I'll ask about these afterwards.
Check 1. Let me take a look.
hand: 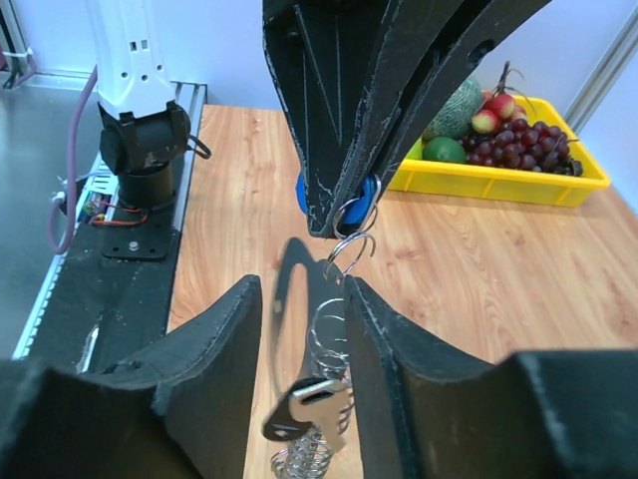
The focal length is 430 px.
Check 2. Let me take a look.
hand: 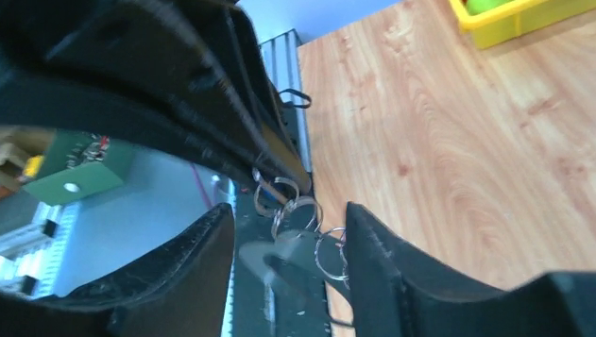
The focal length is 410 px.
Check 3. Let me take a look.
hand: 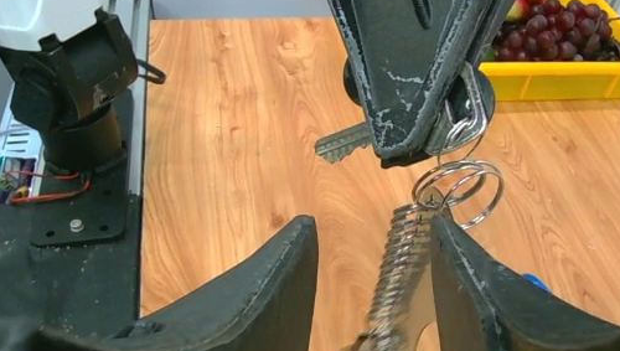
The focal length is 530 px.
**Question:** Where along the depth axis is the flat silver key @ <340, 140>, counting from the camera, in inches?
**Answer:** 6.2 inches

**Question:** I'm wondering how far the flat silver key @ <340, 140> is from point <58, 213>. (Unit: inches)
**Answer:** 15.5 inches

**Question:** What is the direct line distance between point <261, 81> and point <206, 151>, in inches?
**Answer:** 5.1 inches

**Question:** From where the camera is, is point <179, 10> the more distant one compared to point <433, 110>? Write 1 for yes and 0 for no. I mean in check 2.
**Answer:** 0

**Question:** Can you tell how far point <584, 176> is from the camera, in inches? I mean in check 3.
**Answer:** 21.8 inches

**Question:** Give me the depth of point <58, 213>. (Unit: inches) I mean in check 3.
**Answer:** 18.9 inches

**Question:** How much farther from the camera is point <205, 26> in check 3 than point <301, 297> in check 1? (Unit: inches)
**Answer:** 8.7 inches

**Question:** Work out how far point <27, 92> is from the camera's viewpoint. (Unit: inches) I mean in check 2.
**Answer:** 3.3 inches

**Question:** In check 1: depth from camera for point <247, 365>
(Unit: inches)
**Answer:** 4.5 inches

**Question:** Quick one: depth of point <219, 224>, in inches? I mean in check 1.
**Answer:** 21.3 inches

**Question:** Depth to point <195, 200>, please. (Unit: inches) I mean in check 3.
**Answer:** 20.0 inches

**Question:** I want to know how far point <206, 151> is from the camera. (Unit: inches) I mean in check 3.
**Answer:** 21.7 inches

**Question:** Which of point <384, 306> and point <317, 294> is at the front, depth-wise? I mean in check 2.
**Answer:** point <384, 306>

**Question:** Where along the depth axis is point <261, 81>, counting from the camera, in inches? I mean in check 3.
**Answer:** 25.0 inches

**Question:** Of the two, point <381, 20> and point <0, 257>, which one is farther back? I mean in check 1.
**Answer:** point <0, 257>

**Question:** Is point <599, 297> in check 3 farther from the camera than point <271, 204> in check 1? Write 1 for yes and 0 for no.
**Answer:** 0

